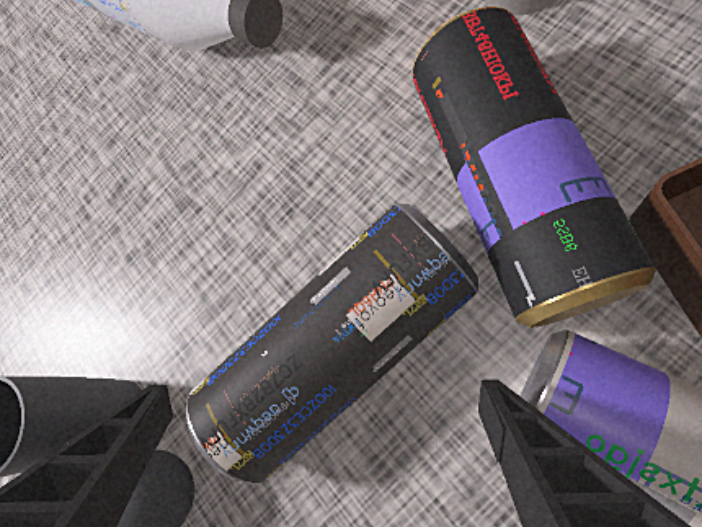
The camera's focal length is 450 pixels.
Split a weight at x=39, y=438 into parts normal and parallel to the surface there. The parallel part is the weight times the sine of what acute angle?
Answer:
90°.
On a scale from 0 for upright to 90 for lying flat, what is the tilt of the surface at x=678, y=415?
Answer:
60°.
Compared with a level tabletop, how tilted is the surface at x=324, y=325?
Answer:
2°.
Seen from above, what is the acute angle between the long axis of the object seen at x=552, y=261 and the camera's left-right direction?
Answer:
73°.
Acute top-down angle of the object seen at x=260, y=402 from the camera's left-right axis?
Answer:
39°.
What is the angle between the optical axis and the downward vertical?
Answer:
23°.
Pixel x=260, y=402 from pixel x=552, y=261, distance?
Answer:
5 inches.
